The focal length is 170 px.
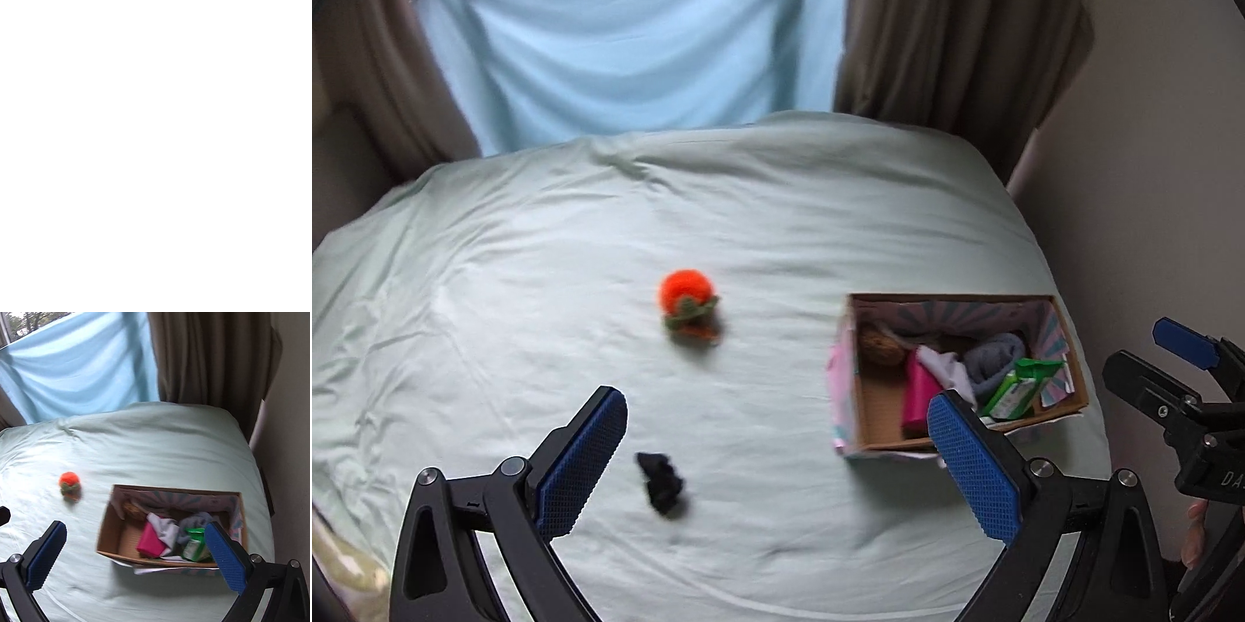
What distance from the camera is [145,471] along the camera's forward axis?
0.534m

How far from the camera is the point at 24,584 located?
0.041 meters

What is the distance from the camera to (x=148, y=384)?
906 millimetres

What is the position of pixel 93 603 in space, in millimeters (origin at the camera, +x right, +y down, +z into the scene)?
(-140, 341, 283)

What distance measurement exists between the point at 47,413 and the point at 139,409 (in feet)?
2.803

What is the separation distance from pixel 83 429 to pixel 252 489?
2.371 feet

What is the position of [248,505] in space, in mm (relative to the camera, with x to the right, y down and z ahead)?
(280, 107, 418)

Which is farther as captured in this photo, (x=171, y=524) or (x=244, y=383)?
(x=244, y=383)

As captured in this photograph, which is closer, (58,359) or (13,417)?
(58,359)

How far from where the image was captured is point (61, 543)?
91 millimetres

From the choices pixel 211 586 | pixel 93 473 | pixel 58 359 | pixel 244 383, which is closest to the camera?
pixel 211 586

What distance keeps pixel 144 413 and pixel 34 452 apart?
57.8cm

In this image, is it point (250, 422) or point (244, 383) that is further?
point (250, 422)

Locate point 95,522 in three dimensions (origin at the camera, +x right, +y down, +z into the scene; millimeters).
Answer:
(-172, 162, 438)

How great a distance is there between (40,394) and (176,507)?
47.36 inches

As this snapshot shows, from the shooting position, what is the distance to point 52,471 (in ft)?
1.897

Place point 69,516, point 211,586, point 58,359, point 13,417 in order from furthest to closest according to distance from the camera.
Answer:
point 13,417, point 58,359, point 69,516, point 211,586

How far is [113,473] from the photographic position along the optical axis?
21.30 inches

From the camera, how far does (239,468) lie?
50.6cm

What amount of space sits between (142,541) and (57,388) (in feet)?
3.618

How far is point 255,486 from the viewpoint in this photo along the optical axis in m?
0.457

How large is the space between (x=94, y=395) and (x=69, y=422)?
0.341m

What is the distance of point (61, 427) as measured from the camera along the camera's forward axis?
744 mm
